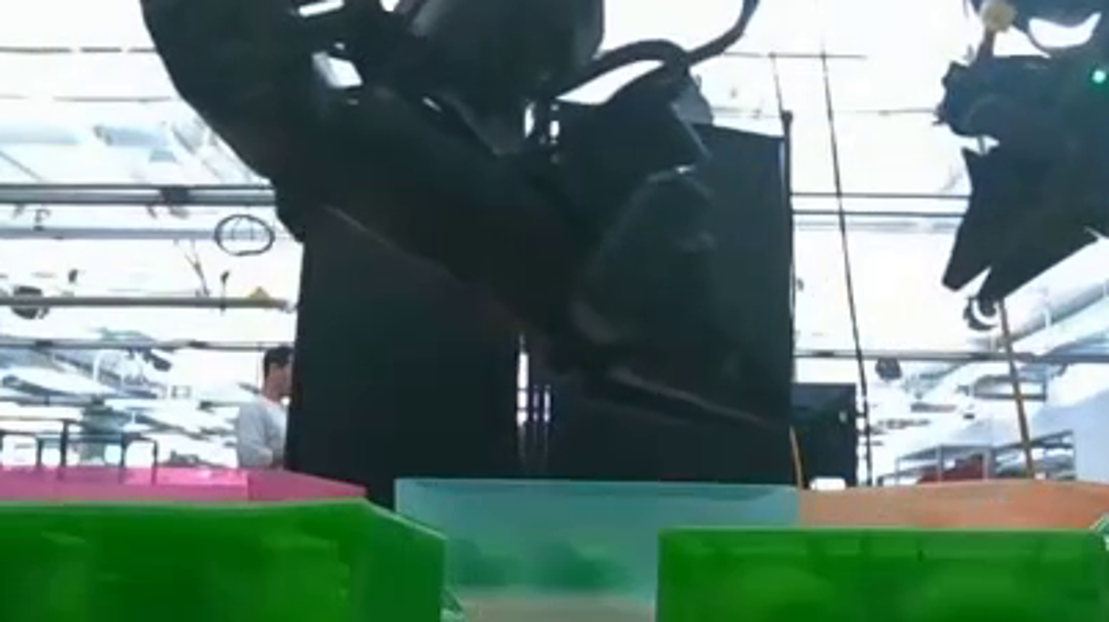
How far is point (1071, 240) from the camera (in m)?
0.562
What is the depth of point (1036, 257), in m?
0.572
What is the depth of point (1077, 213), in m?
0.565
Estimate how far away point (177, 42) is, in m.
0.347
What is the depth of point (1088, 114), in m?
0.497
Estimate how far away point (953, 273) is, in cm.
53.1
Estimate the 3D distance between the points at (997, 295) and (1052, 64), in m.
0.140
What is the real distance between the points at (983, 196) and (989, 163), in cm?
2.4
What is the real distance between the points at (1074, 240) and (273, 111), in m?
0.480
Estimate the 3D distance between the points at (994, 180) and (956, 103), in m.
0.070
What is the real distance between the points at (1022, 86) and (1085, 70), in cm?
3.3
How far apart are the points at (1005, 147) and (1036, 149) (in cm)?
1.5
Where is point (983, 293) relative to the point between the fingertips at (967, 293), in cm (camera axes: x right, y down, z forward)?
2.2, -0.4, 2.5
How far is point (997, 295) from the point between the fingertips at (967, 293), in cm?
3.5
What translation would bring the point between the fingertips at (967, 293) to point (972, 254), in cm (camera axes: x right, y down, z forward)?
-1.6, -1.5, -4.4
